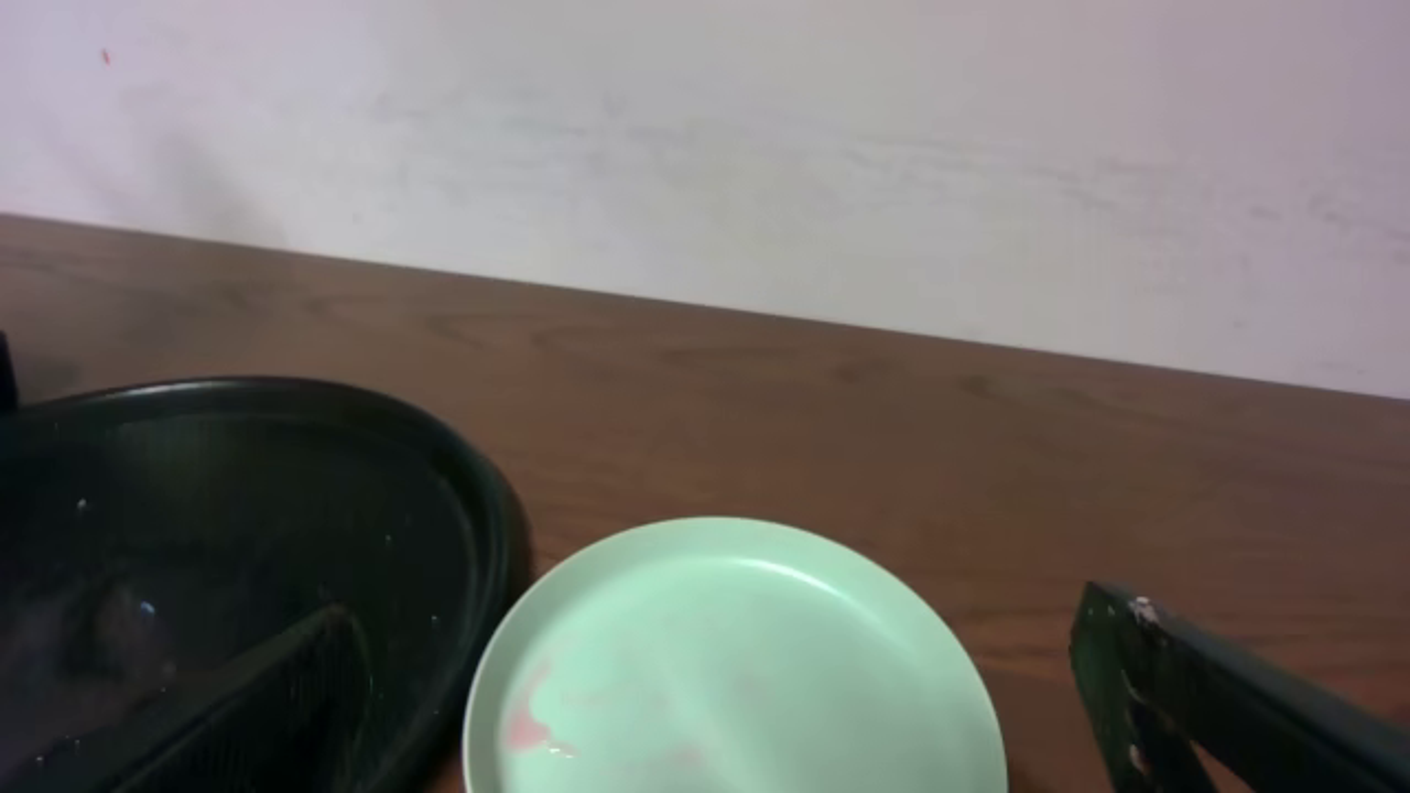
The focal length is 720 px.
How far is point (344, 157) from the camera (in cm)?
62.9
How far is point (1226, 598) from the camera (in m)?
0.356
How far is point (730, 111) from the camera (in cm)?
55.3
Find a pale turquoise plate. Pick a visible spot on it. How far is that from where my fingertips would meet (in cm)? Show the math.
Where the fingertips would meet: pixel (697, 656), depth ≈ 9.5 cm
Pale turquoise plate: pixel (717, 659), depth ≈ 29.1 cm
Forward = object depth − fingertip depth = 29.1 − 9.5 = 19.6 cm
Right of the fingertips ≈ 0.8 cm
Down from the fingertips ≈ 7.4 cm
Total distance = √(forward² + right² + down²) = √(19.6² + 0.8² + 7.4²) = 21.0 cm
